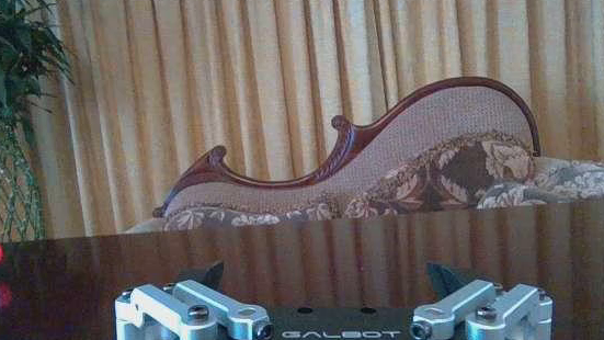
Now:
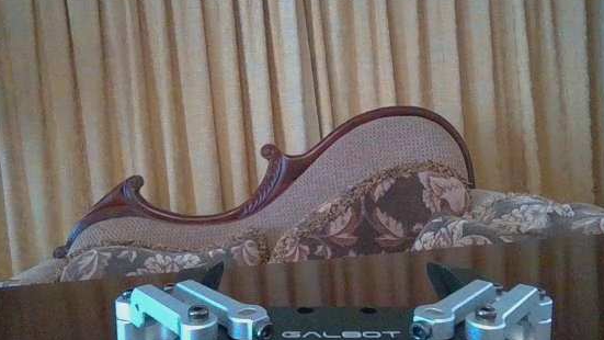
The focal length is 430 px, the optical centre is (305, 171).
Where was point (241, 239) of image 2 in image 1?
[315, 202]
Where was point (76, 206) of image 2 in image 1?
[165, 173]
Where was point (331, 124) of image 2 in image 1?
[397, 95]
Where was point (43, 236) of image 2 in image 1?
[139, 198]
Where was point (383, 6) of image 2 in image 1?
out of view
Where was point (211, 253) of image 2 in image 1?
[288, 215]
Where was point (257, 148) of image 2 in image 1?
[325, 119]
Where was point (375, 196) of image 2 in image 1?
[439, 164]
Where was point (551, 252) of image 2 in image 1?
[592, 210]
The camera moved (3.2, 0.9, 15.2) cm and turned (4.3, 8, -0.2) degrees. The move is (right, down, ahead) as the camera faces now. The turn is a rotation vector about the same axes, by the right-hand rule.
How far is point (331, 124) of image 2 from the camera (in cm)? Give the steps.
In image 1: (397, 95)
Lens distortion: small
Without the rotation = (397, 95) rotated by (-4.3, -8, 0.2) degrees = (335, 129)
Shift in y = 129 - 124 = 5 px, too small to triangulate
Depth by eye ≈ 224.6 cm
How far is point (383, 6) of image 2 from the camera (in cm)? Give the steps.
In image 1: out of view, so can't triangulate
Depth by eye ≈ 222.4 cm
